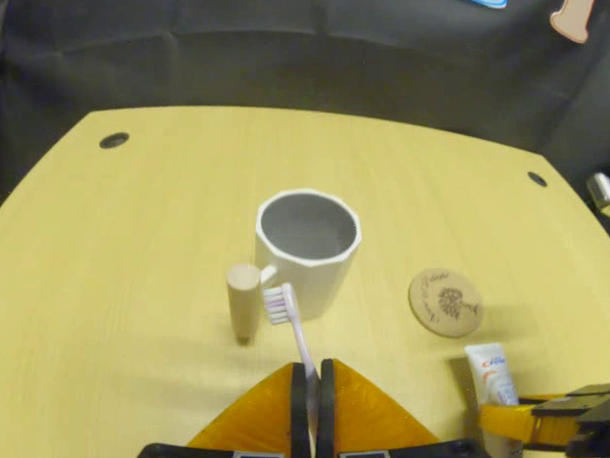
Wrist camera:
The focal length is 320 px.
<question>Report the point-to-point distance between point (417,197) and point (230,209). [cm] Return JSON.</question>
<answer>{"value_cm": 27.7}</answer>
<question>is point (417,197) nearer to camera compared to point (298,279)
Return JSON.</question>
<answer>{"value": false}</answer>
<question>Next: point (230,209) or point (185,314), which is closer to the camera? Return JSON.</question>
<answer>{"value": "point (185,314)"}</answer>
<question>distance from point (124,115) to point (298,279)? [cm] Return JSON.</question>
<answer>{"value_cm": 59.6}</answer>
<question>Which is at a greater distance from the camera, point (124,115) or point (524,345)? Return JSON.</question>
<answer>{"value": "point (124,115)"}</answer>
